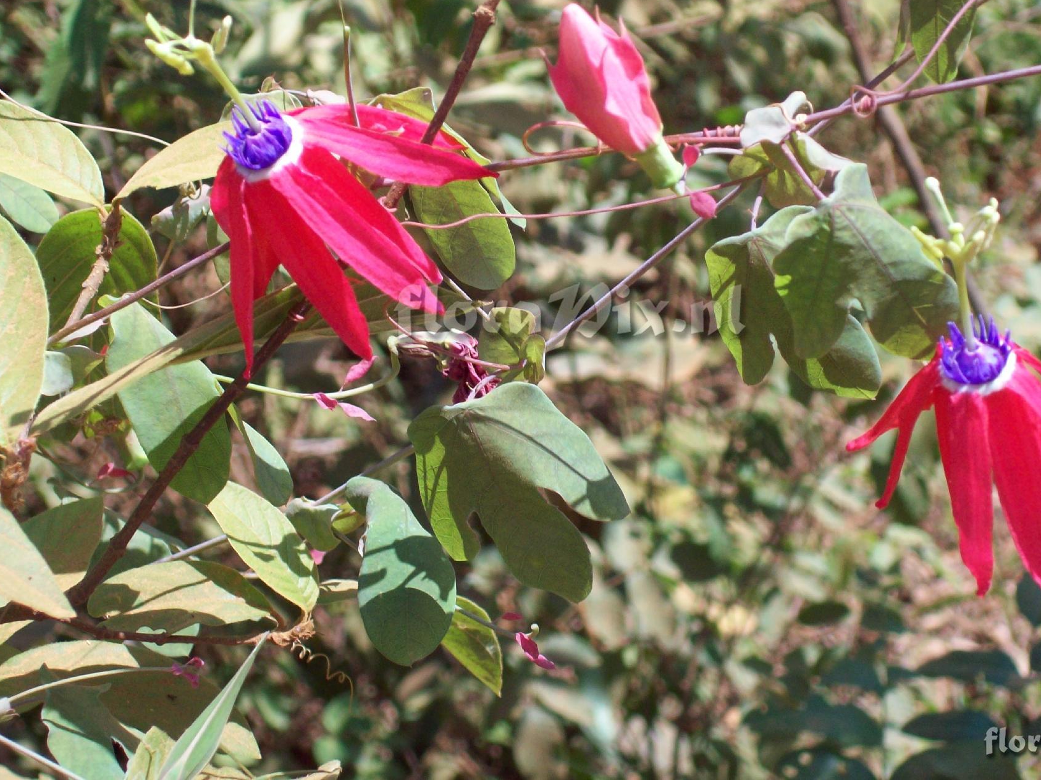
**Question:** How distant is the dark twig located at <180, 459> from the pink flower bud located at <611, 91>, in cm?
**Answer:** 10.1 centimetres.

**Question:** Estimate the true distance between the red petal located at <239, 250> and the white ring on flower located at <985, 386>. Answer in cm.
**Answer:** 12.4 centimetres.

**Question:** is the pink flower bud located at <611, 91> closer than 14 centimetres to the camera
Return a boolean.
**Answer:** False

